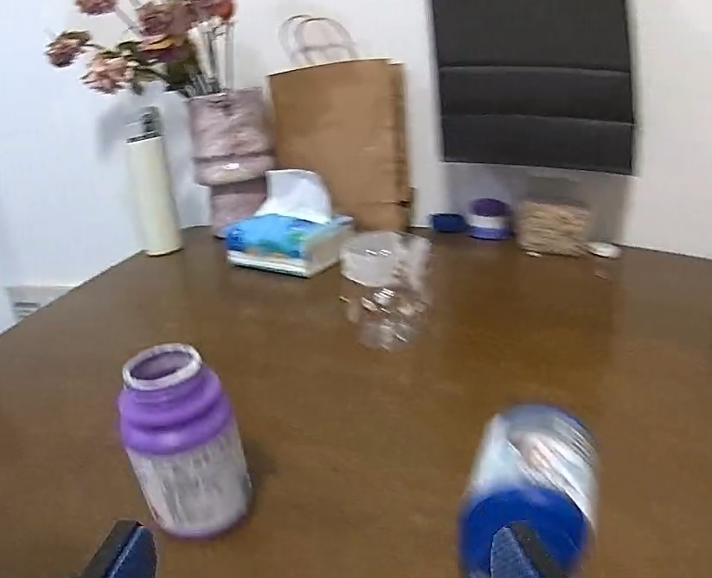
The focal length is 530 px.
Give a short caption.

A brown table holds jars, clear containers, tissues, a paper bag and a vase of flowers.

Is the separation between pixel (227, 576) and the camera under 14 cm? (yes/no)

no

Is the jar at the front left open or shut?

It is open, with no lid on it.

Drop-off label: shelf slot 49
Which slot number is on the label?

Slot 49

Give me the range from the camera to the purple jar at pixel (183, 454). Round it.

24 cm

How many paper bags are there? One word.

One

